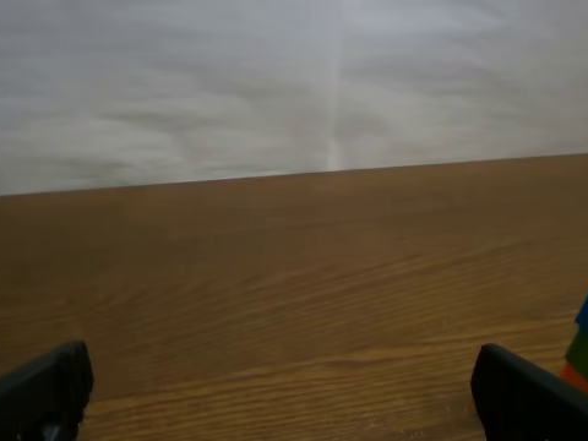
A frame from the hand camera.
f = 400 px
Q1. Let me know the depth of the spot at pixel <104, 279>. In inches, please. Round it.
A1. 16 in, roughly.

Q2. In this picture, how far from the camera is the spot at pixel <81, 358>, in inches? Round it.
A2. I'd say 4 in.

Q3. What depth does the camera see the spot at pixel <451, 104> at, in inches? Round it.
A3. That's 27 in.

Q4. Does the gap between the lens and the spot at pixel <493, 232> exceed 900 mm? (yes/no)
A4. No

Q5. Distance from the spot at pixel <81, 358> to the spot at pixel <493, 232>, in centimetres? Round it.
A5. Estimated: 53 cm.

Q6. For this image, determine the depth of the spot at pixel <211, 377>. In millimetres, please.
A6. 304 mm, roughly.

